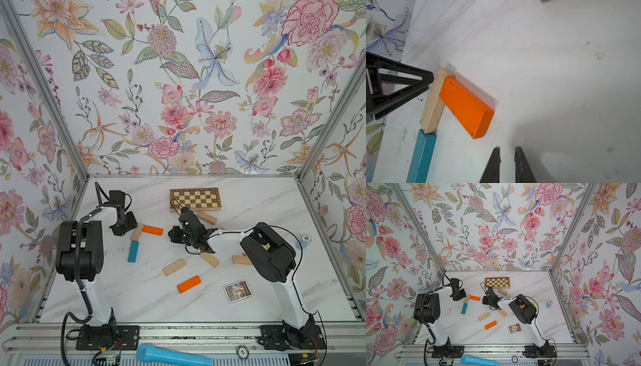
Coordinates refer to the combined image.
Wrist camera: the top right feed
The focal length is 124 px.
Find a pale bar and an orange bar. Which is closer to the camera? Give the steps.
Pale bar: pixel (432, 101), depth ≈ 17.2 cm
Orange bar: pixel (465, 107), depth ≈ 12.5 cm
Depths: 12.5 < 17.2
Closer to the camera: orange bar
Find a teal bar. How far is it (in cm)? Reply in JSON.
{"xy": [420, 164], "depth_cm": 16.8}
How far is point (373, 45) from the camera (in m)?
0.369
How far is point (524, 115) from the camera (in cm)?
10.0
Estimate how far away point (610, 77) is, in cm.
7.2
